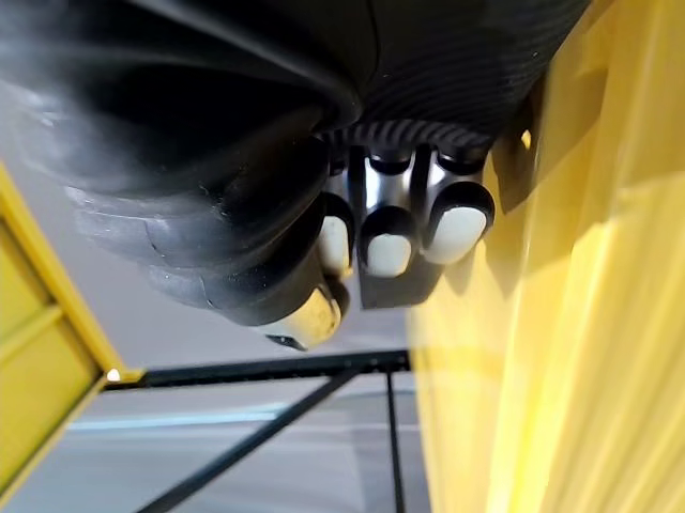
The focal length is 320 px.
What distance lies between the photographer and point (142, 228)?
62 millimetres

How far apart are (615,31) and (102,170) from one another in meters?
0.129

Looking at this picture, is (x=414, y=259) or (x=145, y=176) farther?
(x=414, y=259)

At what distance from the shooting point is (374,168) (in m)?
0.101

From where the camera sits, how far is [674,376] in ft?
0.423

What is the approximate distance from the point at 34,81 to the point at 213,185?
24 mm

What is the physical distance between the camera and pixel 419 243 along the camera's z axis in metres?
0.112

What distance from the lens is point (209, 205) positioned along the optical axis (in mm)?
57

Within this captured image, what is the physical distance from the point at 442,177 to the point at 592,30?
5.7cm

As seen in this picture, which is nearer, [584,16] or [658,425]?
[584,16]

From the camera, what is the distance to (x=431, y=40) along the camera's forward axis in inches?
2.59

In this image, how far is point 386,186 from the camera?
0.104 metres

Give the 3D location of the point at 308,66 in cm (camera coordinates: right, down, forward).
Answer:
(-0.4, -3.2, 5.0)

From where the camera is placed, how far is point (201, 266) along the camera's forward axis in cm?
6.8

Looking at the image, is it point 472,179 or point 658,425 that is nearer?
point 472,179

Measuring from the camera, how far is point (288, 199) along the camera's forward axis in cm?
6.5

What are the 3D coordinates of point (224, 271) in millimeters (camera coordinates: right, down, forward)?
(-24, 1, 71)

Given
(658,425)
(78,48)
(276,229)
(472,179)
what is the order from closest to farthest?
1. (78,48)
2. (276,229)
3. (472,179)
4. (658,425)

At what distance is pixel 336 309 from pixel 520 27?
0.292 ft

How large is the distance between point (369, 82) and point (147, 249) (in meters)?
0.059

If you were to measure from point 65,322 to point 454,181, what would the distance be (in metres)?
0.753

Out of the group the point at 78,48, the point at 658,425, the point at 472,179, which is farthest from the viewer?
the point at 658,425

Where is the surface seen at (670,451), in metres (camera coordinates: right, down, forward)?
(0.160, 0.086, 0.148)
